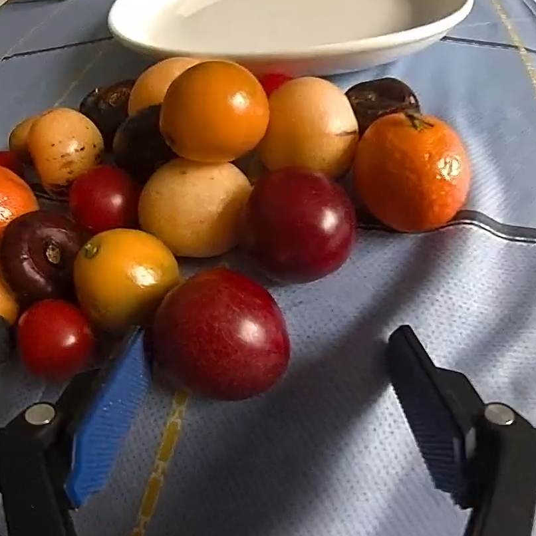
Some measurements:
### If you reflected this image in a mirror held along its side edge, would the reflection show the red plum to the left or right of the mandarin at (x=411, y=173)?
Right.

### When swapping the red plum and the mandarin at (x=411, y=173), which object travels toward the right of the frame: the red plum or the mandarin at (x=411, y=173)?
The red plum.

